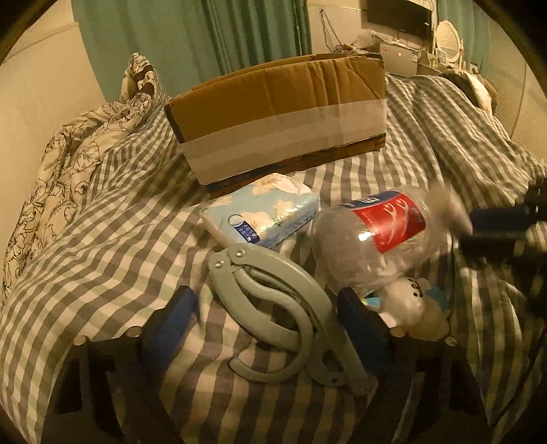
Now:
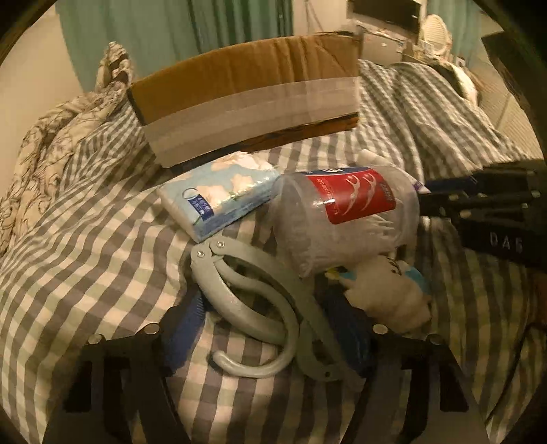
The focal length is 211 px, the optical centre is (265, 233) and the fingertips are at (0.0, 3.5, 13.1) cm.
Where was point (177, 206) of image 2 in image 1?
[223, 232]
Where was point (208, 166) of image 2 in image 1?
[249, 189]
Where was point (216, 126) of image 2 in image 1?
[254, 147]
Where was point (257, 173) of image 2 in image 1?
[298, 197]
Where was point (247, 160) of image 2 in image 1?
[285, 183]
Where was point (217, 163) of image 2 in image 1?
[257, 186]
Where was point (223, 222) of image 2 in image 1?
[267, 246]
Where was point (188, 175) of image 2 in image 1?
[231, 199]
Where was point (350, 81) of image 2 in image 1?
[379, 104]
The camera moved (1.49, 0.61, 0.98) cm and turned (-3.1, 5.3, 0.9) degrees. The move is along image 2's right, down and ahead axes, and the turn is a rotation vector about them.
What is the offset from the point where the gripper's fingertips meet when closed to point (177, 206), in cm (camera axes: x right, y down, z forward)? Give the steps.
In image 1: (223, 232)
Lens distortion: too large to triangulate
Depth by eye ~ 11.3 cm
Right of the camera ~ -5.1 cm
Down from the camera ~ -1.6 cm
From the fingertips = (right, down, depth) - fingertips = (-5.1, -1.6, 11.3) - (0.0, 3.5, 13.1) = (-5.1, -5.1, -1.8) cm
Between the fingers? no
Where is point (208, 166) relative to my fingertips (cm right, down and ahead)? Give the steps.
In image 1: (249, 189)
Lens distortion: too large to triangulate
Depth by eye ~ 14.1 cm
Right of the camera ~ -4.1 cm
Down from the camera ~ -4.8 cm
From the fingertips = (right, down, depth) - fingertips = (-4.1, -4.8, 14.1) - (0.0, 3.5, 13.1) = (-4.1, -8.3, 1.0) cm
Between the fingers? no
